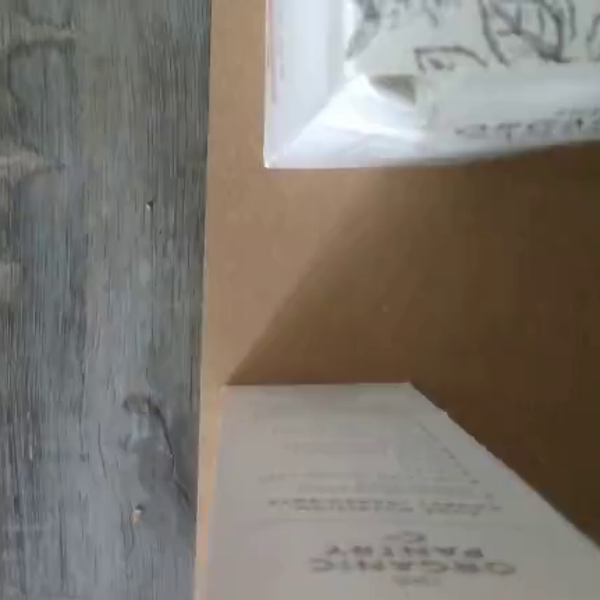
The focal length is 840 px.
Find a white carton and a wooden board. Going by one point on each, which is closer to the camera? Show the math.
White carton: at (391, 515), depth ≈ 15.2 cm
Wooden board: at (350, 279), depth ≈ 28.9 cm
Comparison: 15.2 < 28.9
Answer: white carton
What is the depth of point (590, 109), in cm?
11.2
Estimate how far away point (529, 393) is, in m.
0.289
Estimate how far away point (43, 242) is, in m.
0.359
